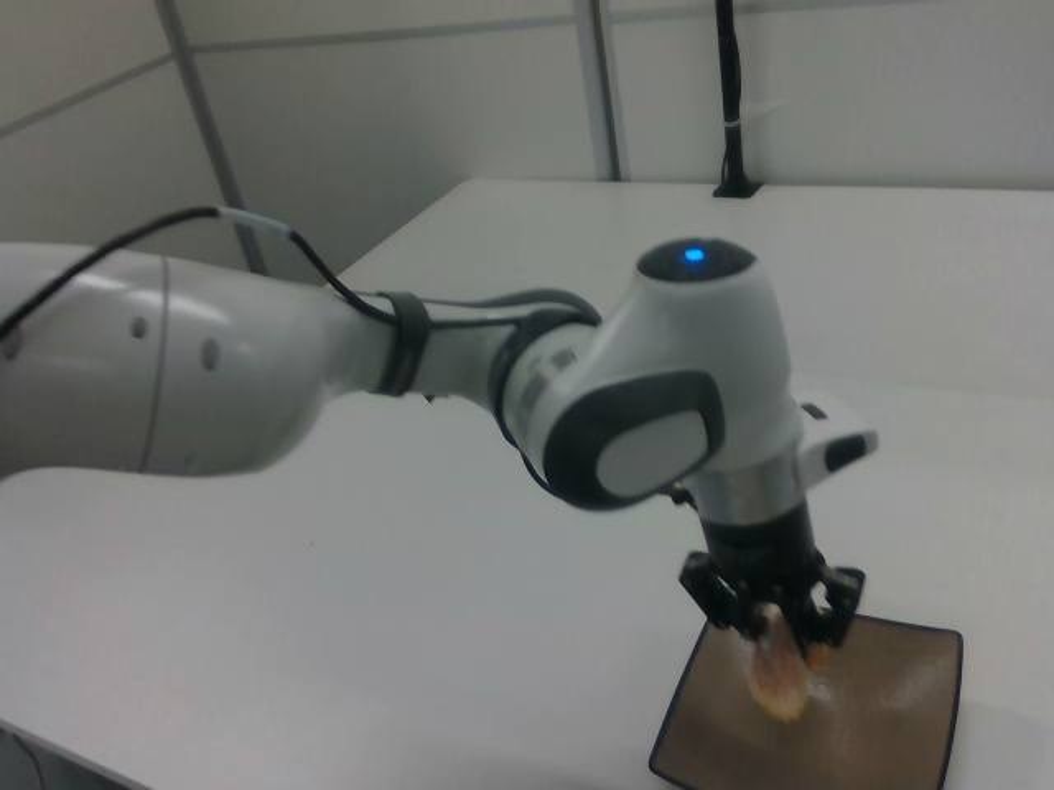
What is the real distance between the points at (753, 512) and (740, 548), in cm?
4.0
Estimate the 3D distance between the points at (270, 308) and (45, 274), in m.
0.101
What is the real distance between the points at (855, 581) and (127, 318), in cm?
50.2
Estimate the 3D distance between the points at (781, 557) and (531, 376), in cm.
21.7
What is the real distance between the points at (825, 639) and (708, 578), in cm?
9.3
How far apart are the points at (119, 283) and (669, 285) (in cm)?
28.9
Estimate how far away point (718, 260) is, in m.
0.575
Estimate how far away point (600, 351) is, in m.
0.577
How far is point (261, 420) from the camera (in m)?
0.484
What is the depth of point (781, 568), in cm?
67.5
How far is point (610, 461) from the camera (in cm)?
56.8
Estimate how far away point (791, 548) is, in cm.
67.0
